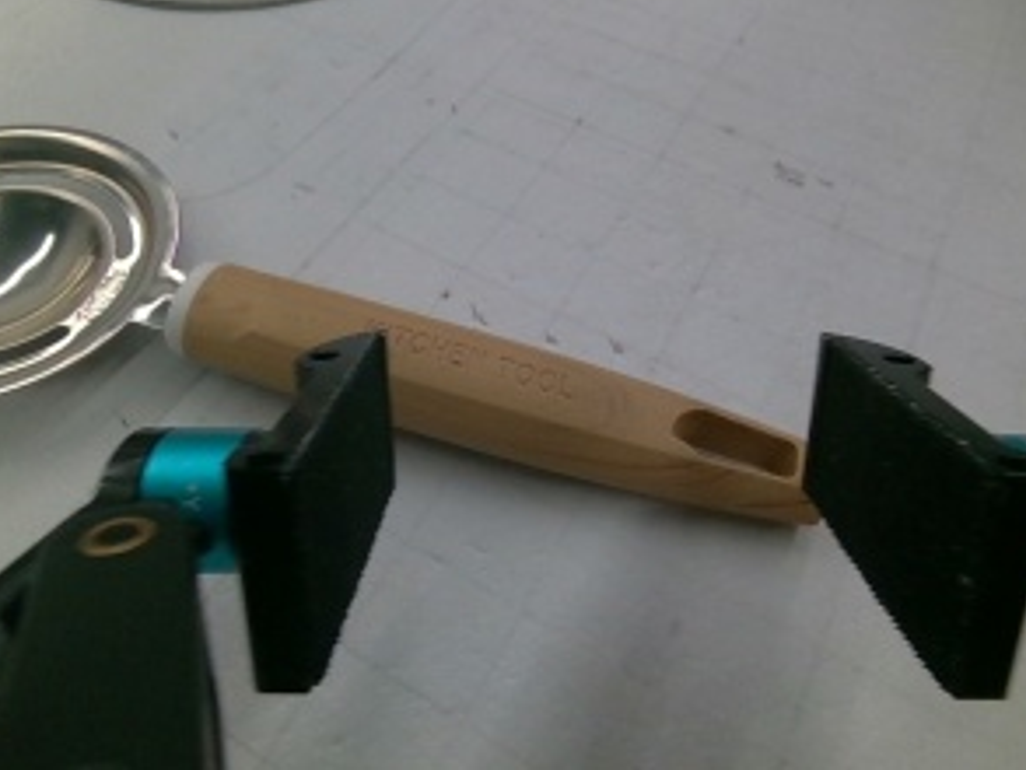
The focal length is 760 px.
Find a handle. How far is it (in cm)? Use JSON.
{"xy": [484, 393], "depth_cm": 13.3}
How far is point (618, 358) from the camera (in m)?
0.159
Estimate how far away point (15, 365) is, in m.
0.139
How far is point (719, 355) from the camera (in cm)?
16.1
